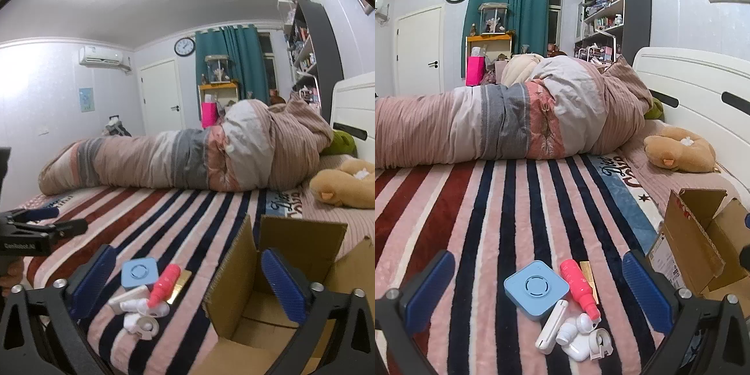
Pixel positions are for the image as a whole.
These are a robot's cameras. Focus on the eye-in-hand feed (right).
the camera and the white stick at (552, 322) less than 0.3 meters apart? Yes.
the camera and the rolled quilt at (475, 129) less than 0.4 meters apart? No.
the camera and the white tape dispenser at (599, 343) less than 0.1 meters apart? No.
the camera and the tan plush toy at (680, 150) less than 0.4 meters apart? No.
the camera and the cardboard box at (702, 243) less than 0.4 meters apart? Yes.
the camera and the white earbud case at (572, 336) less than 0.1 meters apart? No.
